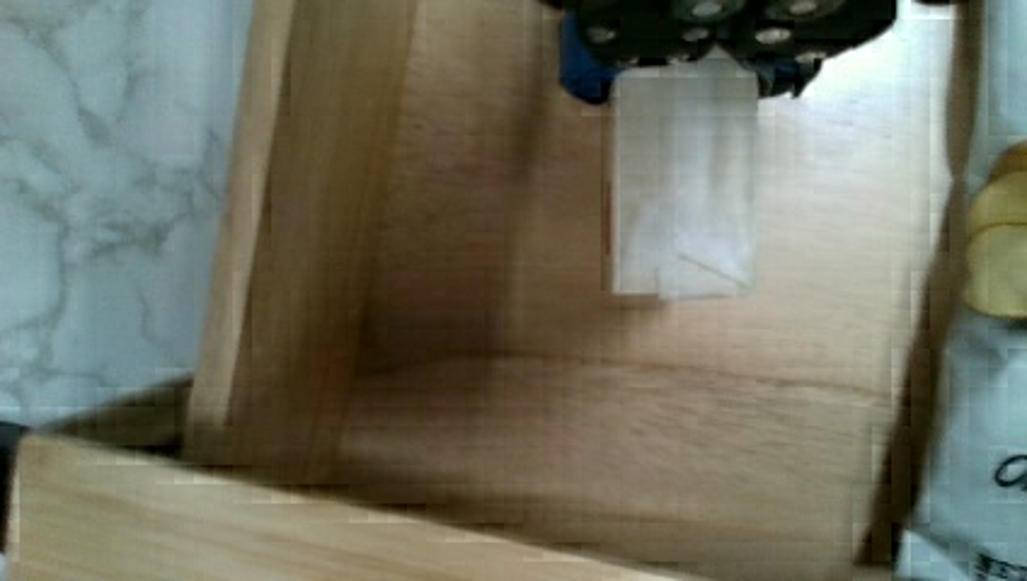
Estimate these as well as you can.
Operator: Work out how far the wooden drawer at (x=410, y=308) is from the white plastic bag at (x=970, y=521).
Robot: about 17 centimeters
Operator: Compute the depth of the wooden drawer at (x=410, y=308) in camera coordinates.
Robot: about 23 centimeters
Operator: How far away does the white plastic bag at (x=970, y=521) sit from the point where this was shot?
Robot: about 20 centimeters
